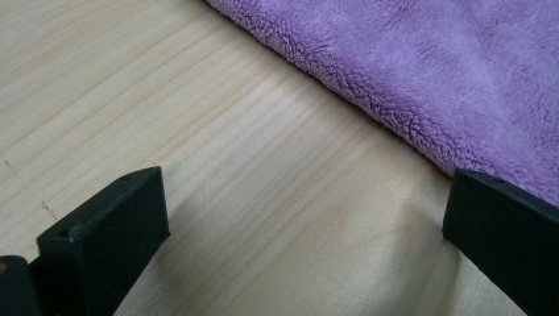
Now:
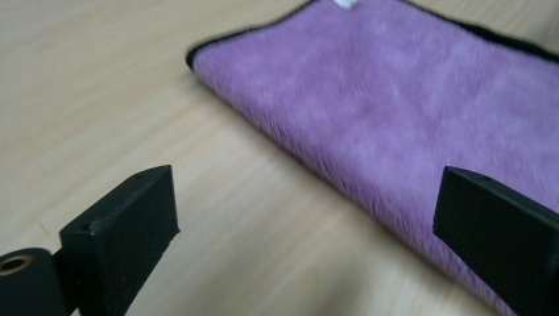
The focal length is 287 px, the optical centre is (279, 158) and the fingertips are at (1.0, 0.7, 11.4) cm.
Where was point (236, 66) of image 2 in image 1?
out of view
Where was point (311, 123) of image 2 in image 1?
[331, 31]
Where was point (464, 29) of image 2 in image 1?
out of view
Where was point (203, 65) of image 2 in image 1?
out of view
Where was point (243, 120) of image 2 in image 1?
[245, 36]
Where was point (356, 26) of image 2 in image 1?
out of view
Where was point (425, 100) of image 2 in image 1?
[477, 1]
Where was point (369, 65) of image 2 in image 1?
out of view
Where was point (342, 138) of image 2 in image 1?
[370, 48]
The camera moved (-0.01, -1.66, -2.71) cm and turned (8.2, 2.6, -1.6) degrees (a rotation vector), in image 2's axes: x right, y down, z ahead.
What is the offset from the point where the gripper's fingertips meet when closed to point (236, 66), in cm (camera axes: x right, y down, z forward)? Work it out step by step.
Same point in image 1: out of view, so can't triangulate
Depth ≈ 17.7 cm
Right of the camera = (x - centre x) · depth / focal length = (236 - 279) · 17.7 / 287 = -2.7 cm
Down from the camera = (y - centre y) · depth / focal length = (66 - 158) · 17.7 / 287 = -5.7 cm
From the fingertips = (right, down, depth) - fingertips = (-2.7, -5.7, 17.7) - (1.0, 0.7, 11.4) = (-3.7, -6.4, 6.3) cm
Between the fingers? no
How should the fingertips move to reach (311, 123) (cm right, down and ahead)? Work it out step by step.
Same point in image 1: (331, 31)
Lens distortion: small
Without the rotation = (331, 31) rotated by (-8.2, -2.6, 1.6) degrees = (318, 79)
Shift in y = 79 - 123 = -44 px
Pixels from centre = 79 - 158 = -79 px
Depth = (focal length · move down - pixels from centre · move ahead) / shift = (287 · (-1.66) - (-79) · (-2.71)) / (-44) = (-476.42 - 214.09) / (-44) = -690.51 / (-44) = 15.7 cm
Right of the camera = (x - centre x) · depth / focal length = (311 - 279) · 15.7 / 287 = 1.8 cm
Down from the camera = (y - centre y) · depth / focal length = (123 - 158) · 15.7 / 287 = -1.9 cm
From the fingertips = (right, down, depth) - fingertips = (1.8, -1.9, 15.7) - (1.0, 0.7, 11.4) = (0.8, -2.6, 4.3) cm
Between the fingers? no
